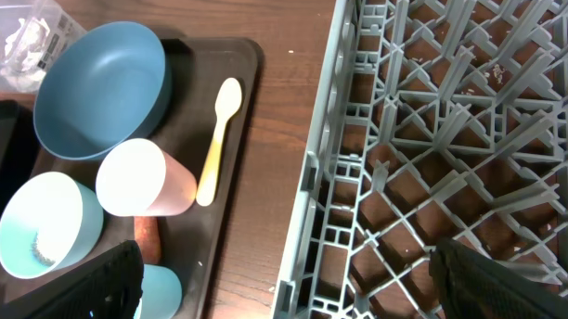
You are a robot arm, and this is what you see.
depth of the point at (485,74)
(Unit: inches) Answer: 12.2 in
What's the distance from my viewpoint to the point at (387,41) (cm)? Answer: 34.3 cm
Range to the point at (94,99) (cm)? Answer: 44.0 cm
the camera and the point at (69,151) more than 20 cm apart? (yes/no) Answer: yes
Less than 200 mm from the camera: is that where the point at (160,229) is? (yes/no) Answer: no
